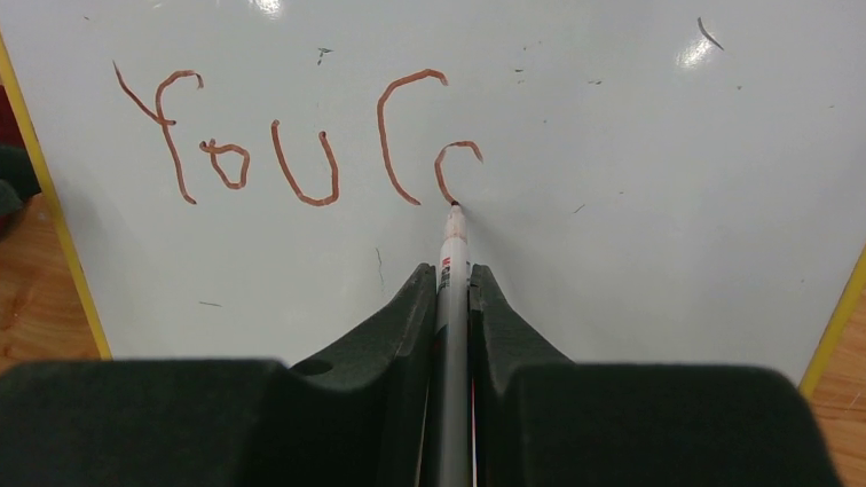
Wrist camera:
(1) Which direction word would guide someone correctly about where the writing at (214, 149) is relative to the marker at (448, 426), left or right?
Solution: left
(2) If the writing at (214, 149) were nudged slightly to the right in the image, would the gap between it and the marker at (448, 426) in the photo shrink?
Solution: yes
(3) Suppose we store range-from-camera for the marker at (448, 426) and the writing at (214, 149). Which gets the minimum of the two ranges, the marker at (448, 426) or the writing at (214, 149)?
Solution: the marker
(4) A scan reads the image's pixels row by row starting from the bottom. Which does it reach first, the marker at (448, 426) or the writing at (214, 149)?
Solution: the marker
